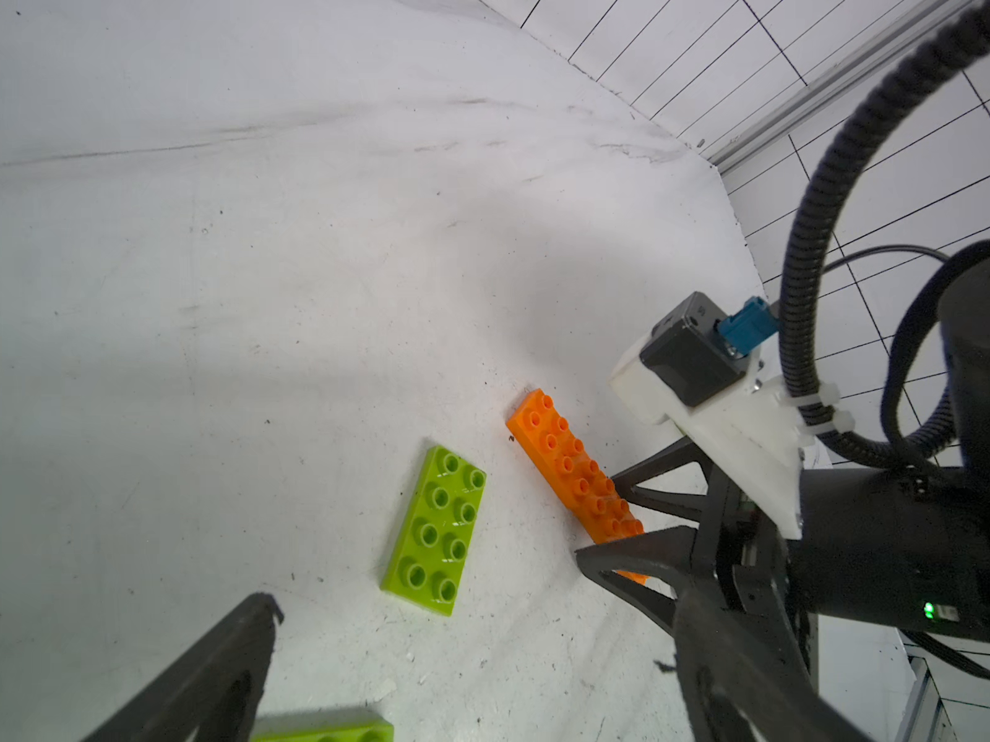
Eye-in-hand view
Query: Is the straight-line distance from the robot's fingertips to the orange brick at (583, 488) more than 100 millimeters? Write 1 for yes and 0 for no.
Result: 1
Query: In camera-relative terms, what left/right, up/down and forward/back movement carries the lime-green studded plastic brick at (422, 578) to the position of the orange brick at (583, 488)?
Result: 89 millimeters to the right, then 15 millimeters up, then 77 millimeters forward
